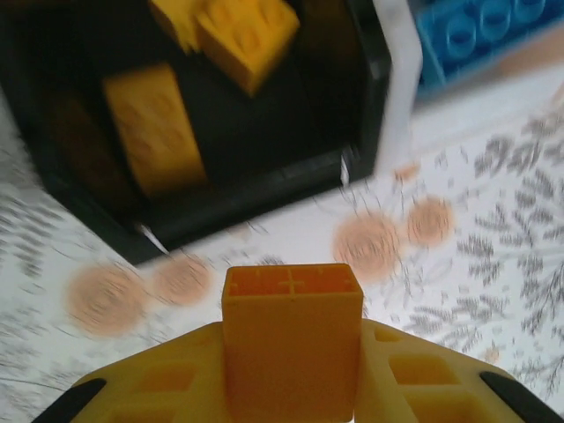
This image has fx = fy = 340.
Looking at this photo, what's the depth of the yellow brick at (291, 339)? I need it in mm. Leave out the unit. 77
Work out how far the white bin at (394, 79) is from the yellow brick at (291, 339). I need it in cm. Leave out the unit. 9.4
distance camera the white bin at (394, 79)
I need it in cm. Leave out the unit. 12.0
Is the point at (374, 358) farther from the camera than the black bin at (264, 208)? No
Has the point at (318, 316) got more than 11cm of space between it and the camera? No
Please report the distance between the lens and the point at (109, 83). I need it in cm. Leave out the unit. 15.3
